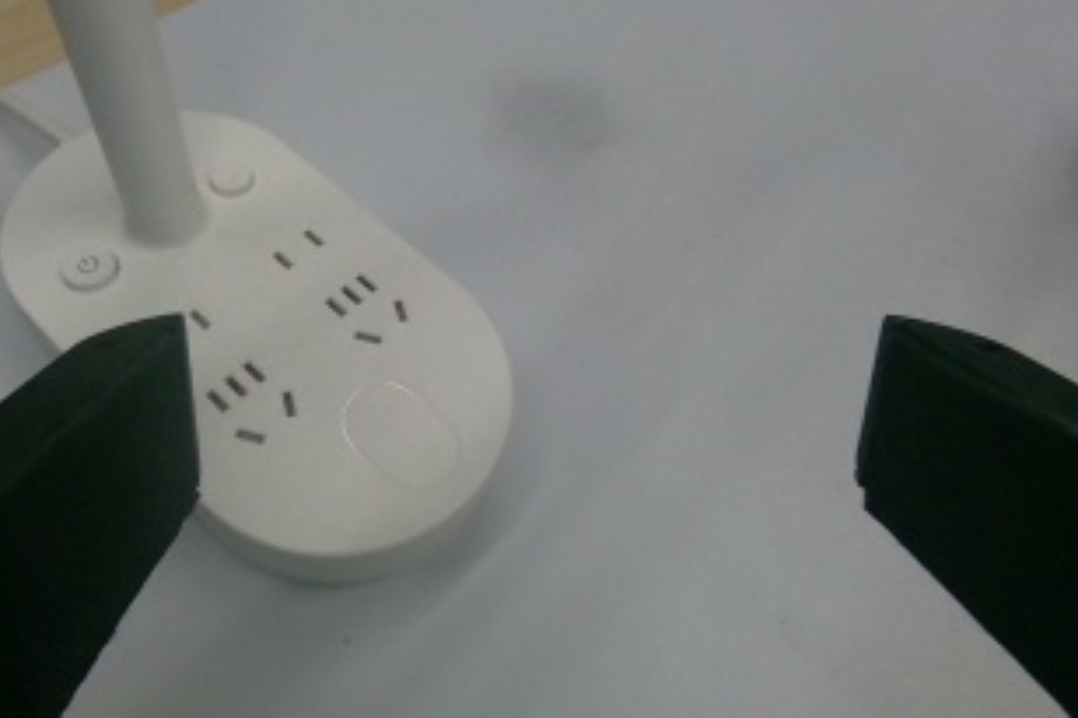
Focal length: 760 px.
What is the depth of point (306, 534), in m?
0.192
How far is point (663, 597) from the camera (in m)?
0.227
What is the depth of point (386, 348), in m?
0.223
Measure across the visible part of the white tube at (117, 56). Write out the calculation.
Physical size ≈ 2.0 cm
Endpoints: (74, 68), (159, 46)
Apparent size = √((159 − 74)² + (68 − 46)²) = 88 px
